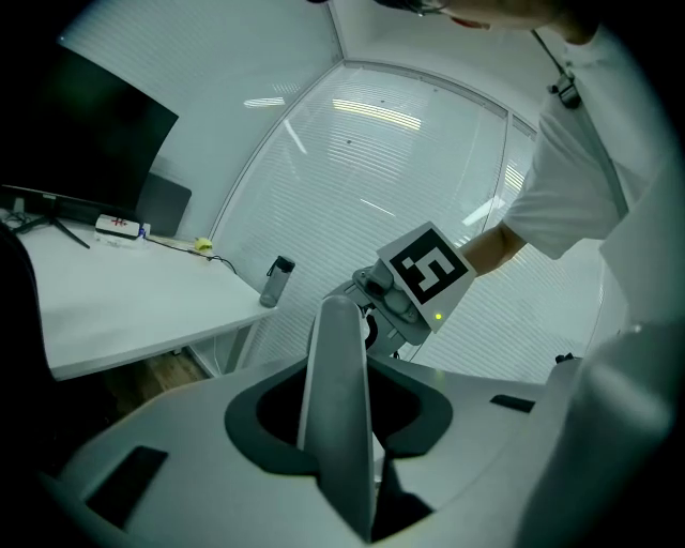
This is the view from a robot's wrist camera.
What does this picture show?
A fisheye view of an office-like room with a white desk and a dark monitor on the left, a person in a white top on the right, and a device bearing a black-and-white square marker in front of a glass wall with blinds.

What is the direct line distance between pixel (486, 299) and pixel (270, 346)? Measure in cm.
About 96.9 centimeters.

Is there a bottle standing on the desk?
Yes, a grey bottle with a dark lid stands near the corner of the desk.

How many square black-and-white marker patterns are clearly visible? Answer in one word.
One

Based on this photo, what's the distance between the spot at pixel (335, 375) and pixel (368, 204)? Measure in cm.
The distance is about 64.5 centimeters.

